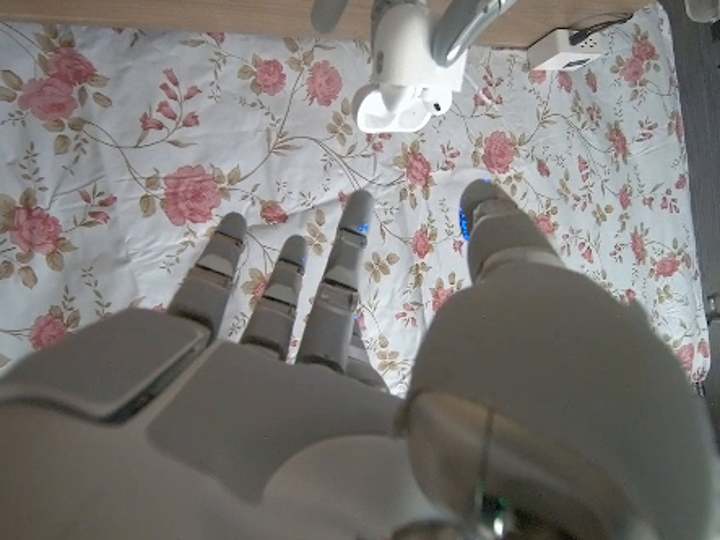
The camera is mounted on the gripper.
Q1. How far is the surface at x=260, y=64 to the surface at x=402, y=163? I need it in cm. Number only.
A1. 27.5

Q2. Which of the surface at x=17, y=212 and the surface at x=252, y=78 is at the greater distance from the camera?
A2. surface at x=252, y=78

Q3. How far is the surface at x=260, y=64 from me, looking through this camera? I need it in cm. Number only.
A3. 56.4

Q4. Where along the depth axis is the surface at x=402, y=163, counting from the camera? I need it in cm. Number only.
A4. 66.0

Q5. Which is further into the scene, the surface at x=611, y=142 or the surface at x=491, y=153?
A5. surface at x=611, y=142

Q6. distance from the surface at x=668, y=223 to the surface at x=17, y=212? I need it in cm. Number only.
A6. 131.7

